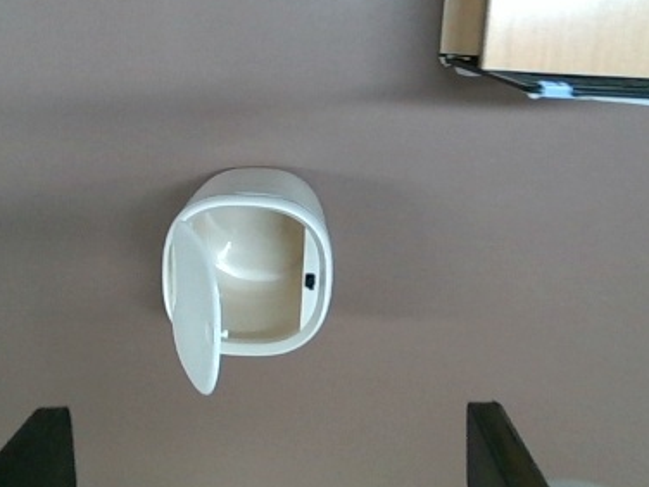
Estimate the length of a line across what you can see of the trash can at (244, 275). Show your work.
Physical size ≈ 13.7 cm
Edges: (164, 295), (330, 254)
Size in pixels = √((330 - 164)² + (295 - 254)²) = 171 px
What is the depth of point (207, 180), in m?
0.65
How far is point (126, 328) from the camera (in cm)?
67.9
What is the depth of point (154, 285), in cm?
66.9
